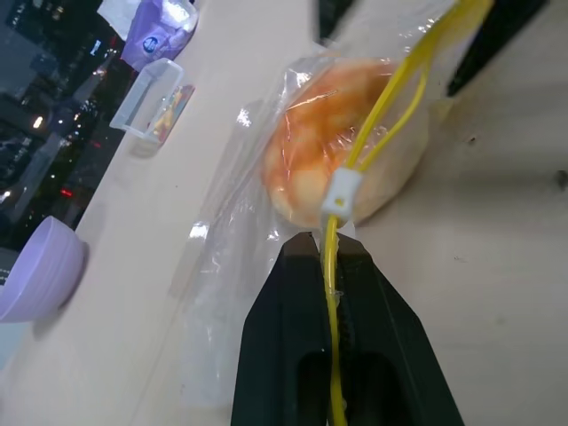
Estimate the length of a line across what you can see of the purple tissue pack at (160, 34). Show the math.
True size ≈ 9.2 cm
Edges: (131, 23), (186, 45)
Size in pixels = √((186 − 131)² + (45 − 23)²) = 59 px
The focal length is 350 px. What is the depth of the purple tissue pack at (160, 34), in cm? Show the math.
Distance = focal length × true size / size in pixels = 350 × 9.2 / 59 = 54.6 cm
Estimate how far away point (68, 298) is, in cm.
44.2
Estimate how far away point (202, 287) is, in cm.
24.0
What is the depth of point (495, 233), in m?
0.130
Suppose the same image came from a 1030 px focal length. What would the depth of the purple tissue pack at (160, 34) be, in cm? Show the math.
Distance = focal length × true size / size in pixels = 1030 × 9.2 / 59 = 160.6 cm
